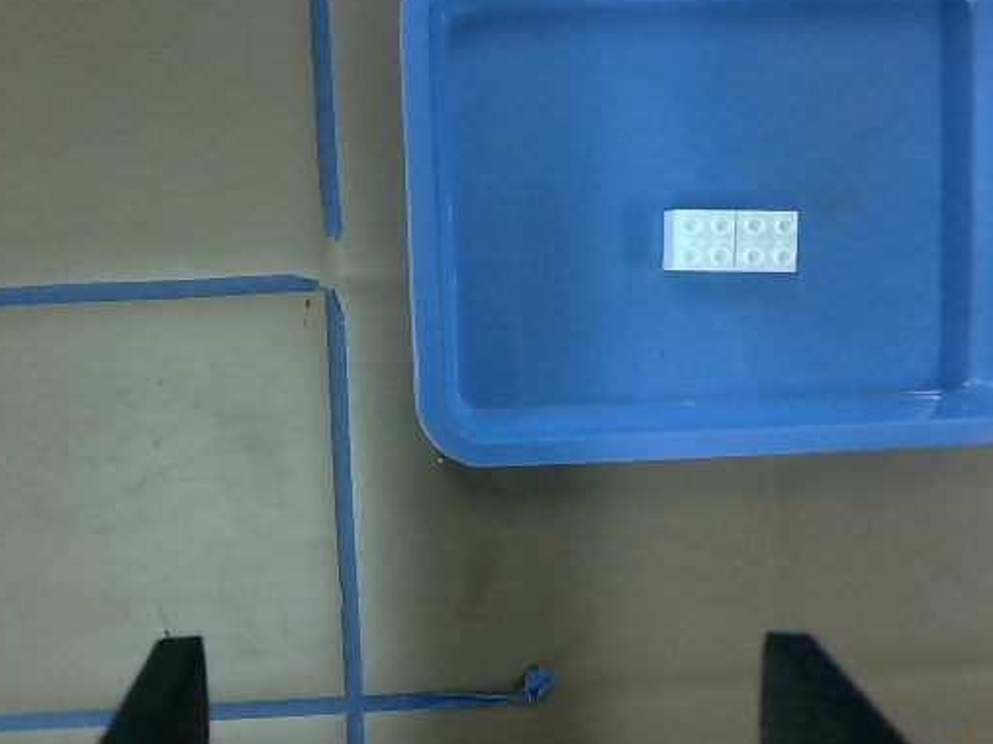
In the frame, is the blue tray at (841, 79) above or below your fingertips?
Above
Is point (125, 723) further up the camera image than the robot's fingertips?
No
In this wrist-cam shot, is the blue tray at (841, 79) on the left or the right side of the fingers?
Right
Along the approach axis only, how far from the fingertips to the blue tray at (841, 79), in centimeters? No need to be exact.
35 centimeters
